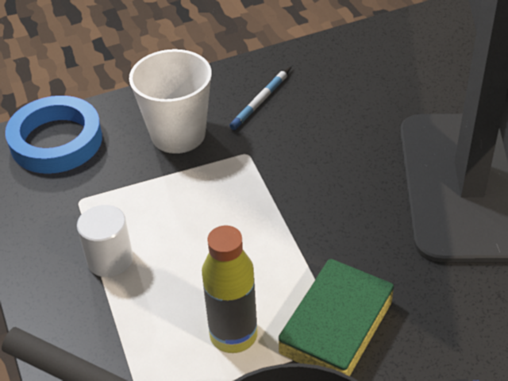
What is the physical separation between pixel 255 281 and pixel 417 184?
0.214 meters

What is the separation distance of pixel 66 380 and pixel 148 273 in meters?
0.220

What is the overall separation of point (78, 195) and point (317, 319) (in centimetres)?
32.2

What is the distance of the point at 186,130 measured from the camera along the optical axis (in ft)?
3.326

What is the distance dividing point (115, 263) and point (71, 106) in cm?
25.2

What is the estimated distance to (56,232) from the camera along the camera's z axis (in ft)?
3.163

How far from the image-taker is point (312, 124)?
42.07 inches

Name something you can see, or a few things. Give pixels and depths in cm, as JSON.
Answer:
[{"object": "bottle", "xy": [229, 291], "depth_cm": 78.0}]

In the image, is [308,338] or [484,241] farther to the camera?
[484,241]

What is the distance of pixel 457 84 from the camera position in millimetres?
1109

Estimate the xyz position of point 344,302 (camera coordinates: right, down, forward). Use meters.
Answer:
(0.086, 0.105, 0.851)

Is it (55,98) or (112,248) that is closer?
(112,248)

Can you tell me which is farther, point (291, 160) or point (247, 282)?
point (291, 160)

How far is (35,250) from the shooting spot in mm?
947

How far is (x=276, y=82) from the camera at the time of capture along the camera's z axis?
3.648ft

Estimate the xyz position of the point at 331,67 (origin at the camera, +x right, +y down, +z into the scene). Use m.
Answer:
(0.098, -0.155, 1.141)

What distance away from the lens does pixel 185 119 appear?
0.998 meters

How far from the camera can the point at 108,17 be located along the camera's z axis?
2604 mm
